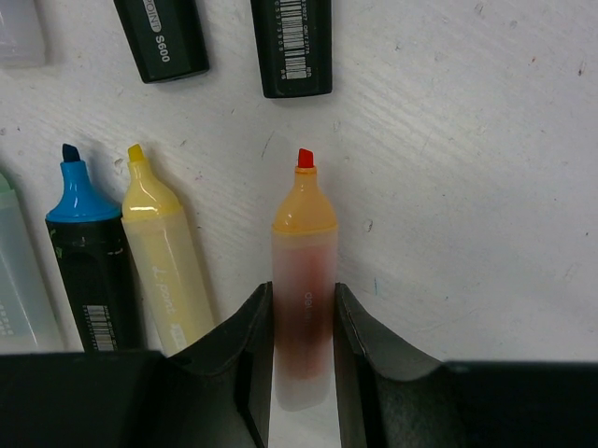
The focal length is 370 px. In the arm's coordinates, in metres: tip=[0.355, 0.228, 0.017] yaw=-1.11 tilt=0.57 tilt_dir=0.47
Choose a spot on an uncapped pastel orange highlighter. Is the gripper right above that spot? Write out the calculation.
Uncapped pastel orange highlighter: pixel (304, 224)
Going straight down, the gripper lands at: (303, 273)
Error right in the picture ≈ 0.000 m
Error up in the picture ≈ 0.027 m
Picture right, in the arm's axes = (cos(yaw), sin(yaw)) = (cos(-1.11), sin(-1.11)) = (0.445, -0.896)
Picture up, in the arm's axes = (-sin(yaw), cos(yaw)) = (0.896, 0.445)
Move = error right × picture right + error up × picture up = 0.000 × (0.445, -0.896) + 0.027 × (0.896, 0.445) = (0.024, 0.012) m
New position = tip + move = (0.355, 0.228) + (0.024, 0.012) = (0.379, 0.240) m
Length of the move = √(0.024² + 0.012²) = 0.027 m
Lined up (within 0.02 m)? 0.027 ≥ 0.02, so no
